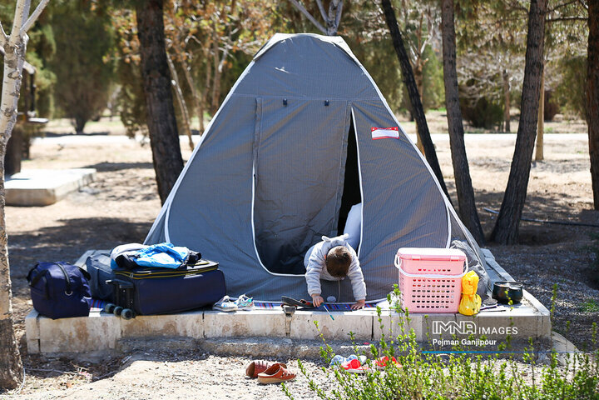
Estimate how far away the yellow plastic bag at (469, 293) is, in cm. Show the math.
Edges: (473, 270), (468, 316)
Physical span across the line of sight ≈ 32.2 cm
Span in the image = √((473 − 468)² + (316 − 270)²) = 46 px
Focal length ≈ 1270 px
Distance from the camera = focal length × physical span / span in the image = 1270 × 32.2 / 46 = 889.0 cm
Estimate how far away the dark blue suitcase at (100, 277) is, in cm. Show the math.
Edges: (98, 252), (106, 301)
Physical span across the line of sight ≈ 38.0 cm
Span in the image = √((106 − 98)² + (301 − 252)²) = 50 px
Distance from the camera = focal length × physical span / span in the image = 1270 × 38.0 / 50 = 965.2 cm
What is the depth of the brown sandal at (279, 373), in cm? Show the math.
Edges: (257, 381), (295, 373)
Physical span across the line of sight ≈ 24.2 cm
Span in the image = √((295 − 257)² + (381 − 373)²) = 39 px
Distance from the camera = focal length × physical span / span in the image = 1270 × 24.2 / 39 = 788.1 cm
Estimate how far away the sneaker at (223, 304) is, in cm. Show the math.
Edges: (212, 306), (238, 306)
Physical span across the line of sight ≈ 18.5 cm
Span in the image = 238 − 212 = 26 px
Distance from the camera = focal length × physical span / span in the image = 1270 × 18.5 / 26 = 903.7 cm
